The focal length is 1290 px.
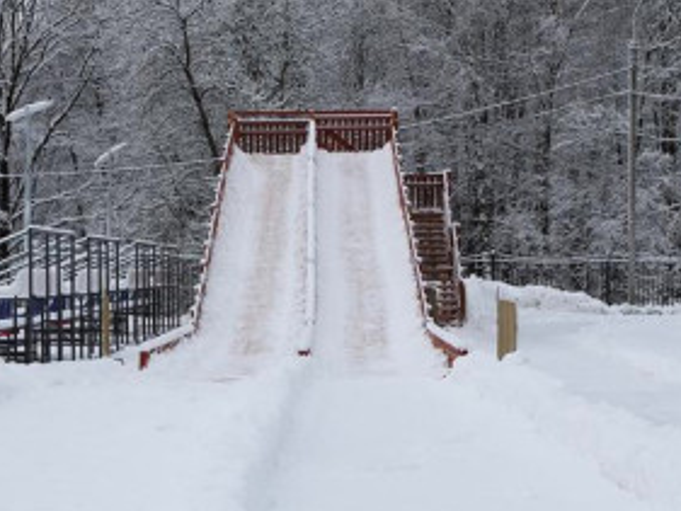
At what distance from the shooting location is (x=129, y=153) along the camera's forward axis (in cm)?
4771

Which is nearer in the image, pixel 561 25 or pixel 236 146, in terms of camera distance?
pixel 236 146

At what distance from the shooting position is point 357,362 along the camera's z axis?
21.9 metres

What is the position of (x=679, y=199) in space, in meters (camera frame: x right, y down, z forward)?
(11.43, -1.88, 43.24)

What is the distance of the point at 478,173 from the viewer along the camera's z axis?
47.6 metres

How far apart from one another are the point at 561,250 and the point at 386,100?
867 cm

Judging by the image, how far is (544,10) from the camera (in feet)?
151

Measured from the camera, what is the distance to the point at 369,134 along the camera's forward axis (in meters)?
38.2

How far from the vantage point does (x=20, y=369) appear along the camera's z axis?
1780 cm

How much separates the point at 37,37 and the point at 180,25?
5513 mm

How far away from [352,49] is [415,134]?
23.4 ft

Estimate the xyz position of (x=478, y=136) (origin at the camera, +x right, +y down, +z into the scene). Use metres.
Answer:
(5.01, -4.30, 46.72)

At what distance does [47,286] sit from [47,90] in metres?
30.9

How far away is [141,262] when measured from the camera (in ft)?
90.7

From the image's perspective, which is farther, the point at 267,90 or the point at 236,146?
the point at 267,90

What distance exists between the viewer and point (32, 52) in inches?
1695

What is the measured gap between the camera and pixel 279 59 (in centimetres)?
4806

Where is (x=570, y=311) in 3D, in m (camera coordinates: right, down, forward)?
(6.89, 1.67, 38.36)

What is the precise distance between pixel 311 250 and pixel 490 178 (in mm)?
20232

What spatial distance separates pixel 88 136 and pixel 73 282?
28824 millimetres
